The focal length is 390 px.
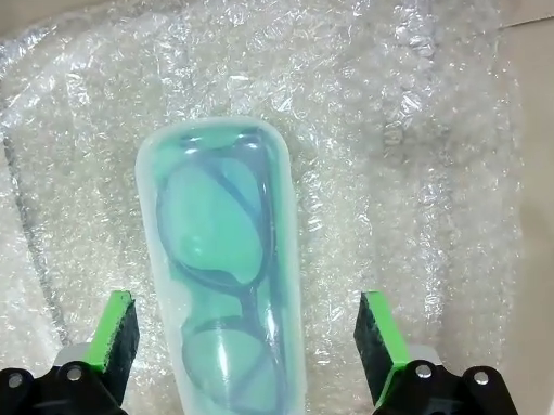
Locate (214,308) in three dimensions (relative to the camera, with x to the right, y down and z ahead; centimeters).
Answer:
(-2.7, 4.3, 16.4)

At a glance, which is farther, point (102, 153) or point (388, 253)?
point (388, 253)

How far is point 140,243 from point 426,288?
0.486ft

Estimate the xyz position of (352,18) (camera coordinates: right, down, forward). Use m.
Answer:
(0.035, -0.084, 0.159)

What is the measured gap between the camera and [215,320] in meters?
0.165

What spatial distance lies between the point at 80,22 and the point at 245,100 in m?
0.082

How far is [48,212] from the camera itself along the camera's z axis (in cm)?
16.5

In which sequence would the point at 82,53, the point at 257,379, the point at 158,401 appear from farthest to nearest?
the point at 158,401, the point at 257,379, the point at 82,53

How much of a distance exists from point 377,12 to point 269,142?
7.9 centimetres

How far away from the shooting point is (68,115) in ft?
0.514

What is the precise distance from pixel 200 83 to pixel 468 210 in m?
0.135

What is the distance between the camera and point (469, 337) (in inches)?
7.04

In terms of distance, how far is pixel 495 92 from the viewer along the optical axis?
0.137 m

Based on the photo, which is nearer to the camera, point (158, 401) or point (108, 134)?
point (108, 134)

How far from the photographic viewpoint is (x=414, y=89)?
0.170m

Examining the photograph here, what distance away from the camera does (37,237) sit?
0.166m

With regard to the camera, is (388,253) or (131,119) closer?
(131,119)

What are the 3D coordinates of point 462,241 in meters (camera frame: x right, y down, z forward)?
(0.091, 0.016, 0.177)

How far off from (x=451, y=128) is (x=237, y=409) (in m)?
0.168

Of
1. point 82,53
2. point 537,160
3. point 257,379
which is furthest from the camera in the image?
point 257,379

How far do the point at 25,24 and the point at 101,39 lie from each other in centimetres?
3.6

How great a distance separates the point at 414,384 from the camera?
9.1 cm

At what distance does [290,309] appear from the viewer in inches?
6.73
